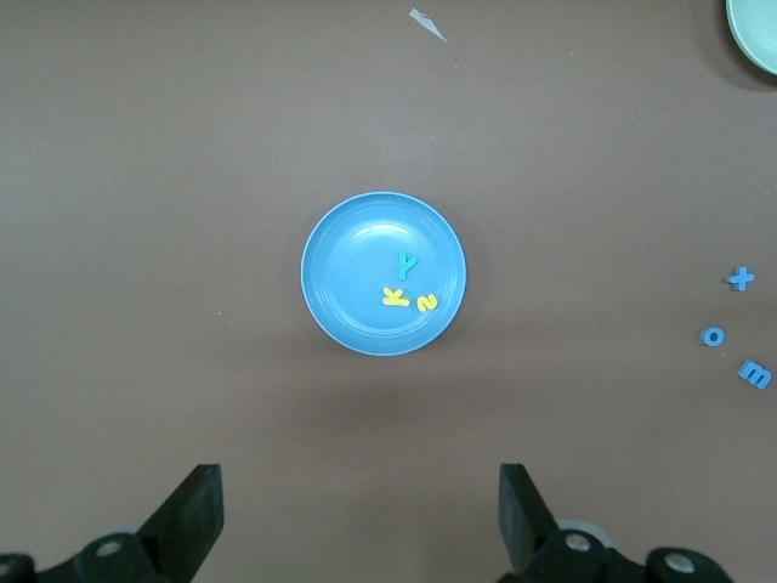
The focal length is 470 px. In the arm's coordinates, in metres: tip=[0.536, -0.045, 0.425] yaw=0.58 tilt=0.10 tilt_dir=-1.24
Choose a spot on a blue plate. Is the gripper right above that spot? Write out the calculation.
Blue plate: at (384, 270)
Spot straight below the gripper: (392, 285)
Error right in the picture ≈ -0.010 m
Error up in the picture ≈ 0.019 m
Picture right, in the arm's axes = (cos(yaw), sin(yaw)) = (cos(0.58), sin(0.58)) = (0.836, 0.548)
Picture up, in the arm's axes = (-sin(yaw), cos(yaw)) = (-0.548, 0.836)
Move = error right · picture right + error up · picture up = -0.010 · (0.836, 0.548) + 0.019 · (-0.548, 0.836) = (-0.019, 0.010) m
New position = tip + move = (0.536, -0.045) + (-0.019, 0.010) = (0.517, -0.035) m
Distance to move = √((-0.019)² + 0.010²) = 0.021 m
Lined up (within 0.02 m)? 0.021 ≥ 0.02, so no
